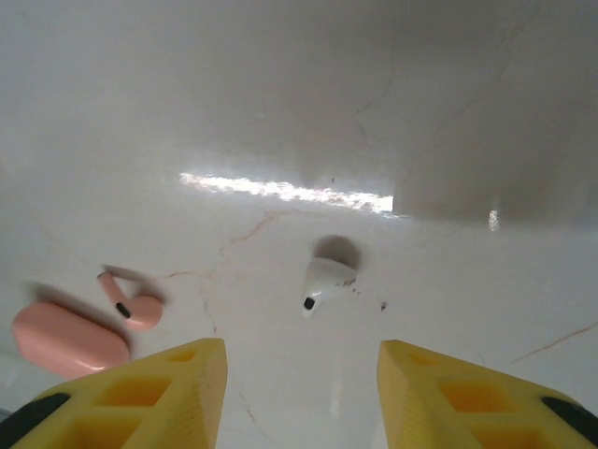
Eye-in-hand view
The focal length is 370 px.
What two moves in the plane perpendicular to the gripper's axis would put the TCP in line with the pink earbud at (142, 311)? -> left 68 millimetres; down 31 millimetres
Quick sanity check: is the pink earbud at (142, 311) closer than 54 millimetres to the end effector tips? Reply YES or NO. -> NO
